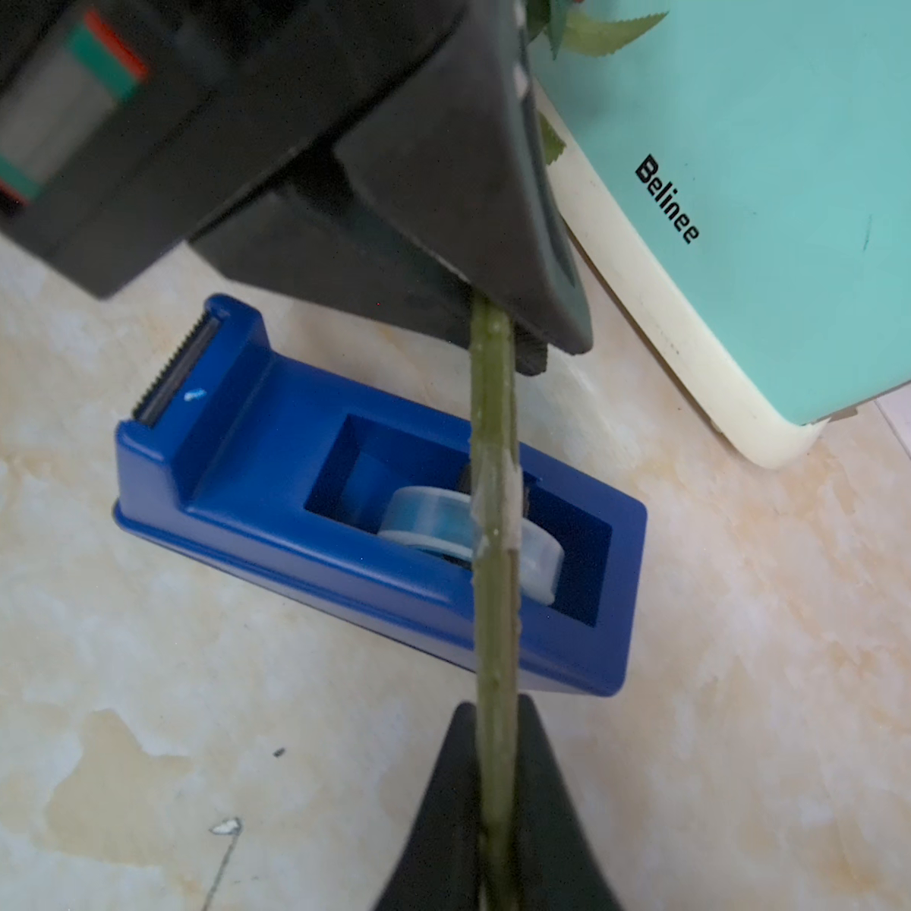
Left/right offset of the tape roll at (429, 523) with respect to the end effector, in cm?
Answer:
Maybe 1.9cm left.
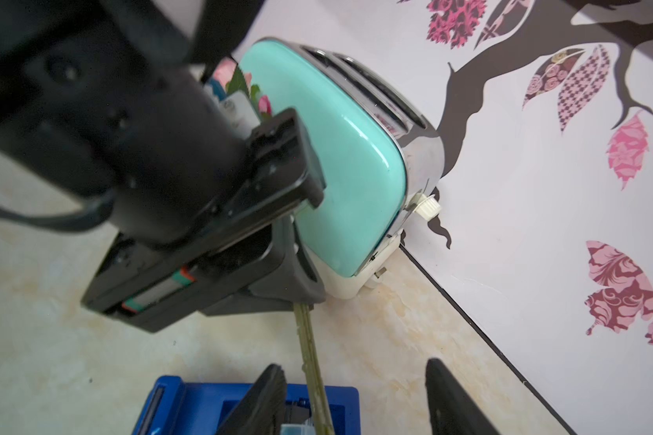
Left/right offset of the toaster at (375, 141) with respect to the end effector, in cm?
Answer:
Maybe 1.7cm right.
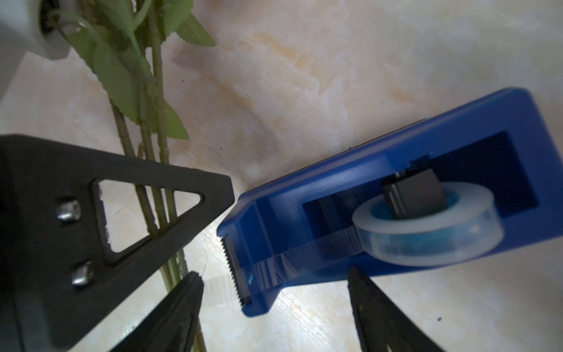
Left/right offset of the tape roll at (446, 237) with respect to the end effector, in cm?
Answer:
Maybe 6.3cm right.
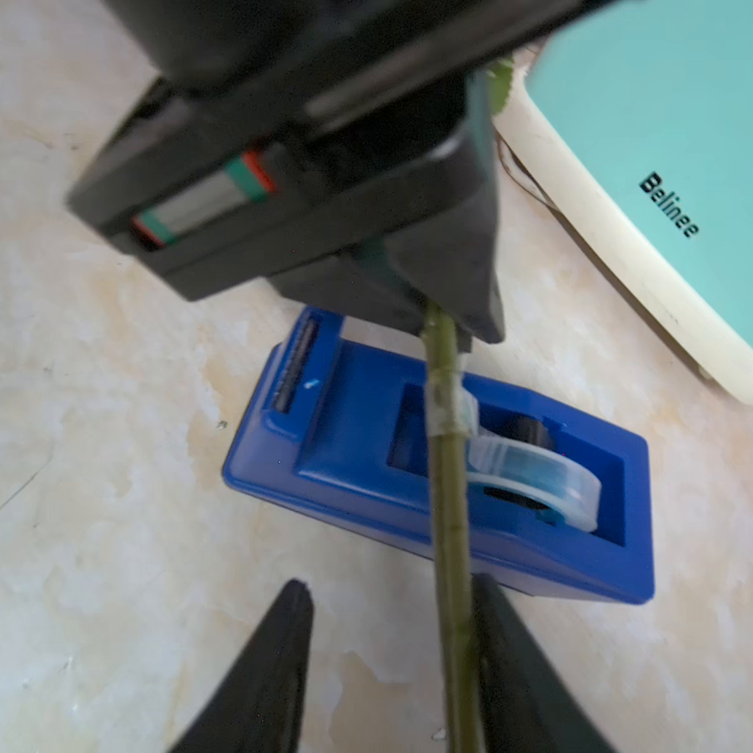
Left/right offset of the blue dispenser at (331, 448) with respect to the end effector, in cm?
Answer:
Maybe 1.9cm left.
